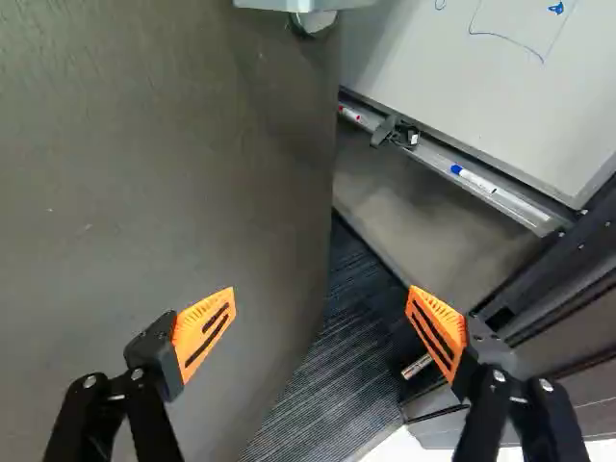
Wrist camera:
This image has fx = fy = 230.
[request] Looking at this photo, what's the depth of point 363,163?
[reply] 118.9 centimetres
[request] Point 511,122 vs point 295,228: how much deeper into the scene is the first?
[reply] 9.1 centimetres
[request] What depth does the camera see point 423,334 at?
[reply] 16.0 centimetres
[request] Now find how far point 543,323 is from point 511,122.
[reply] 42.1 centimetres
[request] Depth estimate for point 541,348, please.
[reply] 28.8 centimetres
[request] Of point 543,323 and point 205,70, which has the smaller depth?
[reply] point 205,70
